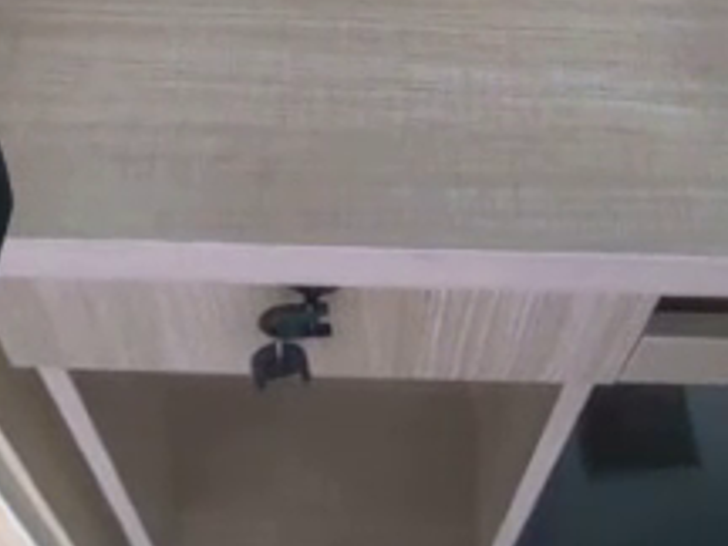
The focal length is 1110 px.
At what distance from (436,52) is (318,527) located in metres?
0.599

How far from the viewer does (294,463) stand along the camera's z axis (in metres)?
0.979

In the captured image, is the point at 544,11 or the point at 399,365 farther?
the point at 399,365

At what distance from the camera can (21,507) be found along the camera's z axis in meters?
0.691

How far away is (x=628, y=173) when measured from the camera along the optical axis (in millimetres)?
421

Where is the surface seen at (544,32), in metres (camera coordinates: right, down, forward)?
(0.075, -0.100, 0.455)

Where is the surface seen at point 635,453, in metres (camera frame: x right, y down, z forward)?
(0.270, 0.179, 1.118)

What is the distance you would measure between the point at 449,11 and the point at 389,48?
33 millimetres

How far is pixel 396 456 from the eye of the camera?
989mm

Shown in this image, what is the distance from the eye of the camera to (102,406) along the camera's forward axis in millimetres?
658

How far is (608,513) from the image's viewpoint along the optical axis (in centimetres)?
108.8

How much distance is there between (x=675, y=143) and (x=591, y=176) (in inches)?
1.54

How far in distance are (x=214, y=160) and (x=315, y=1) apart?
3.57 inches

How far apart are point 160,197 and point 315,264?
0.205ft

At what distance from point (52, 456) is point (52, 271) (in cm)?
34.6

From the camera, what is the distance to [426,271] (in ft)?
1.335

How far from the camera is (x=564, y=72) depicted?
0.445m

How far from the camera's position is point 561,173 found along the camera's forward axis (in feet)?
1.377

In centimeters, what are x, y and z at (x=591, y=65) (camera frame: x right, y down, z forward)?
(9.2, -8.4, 44.7)
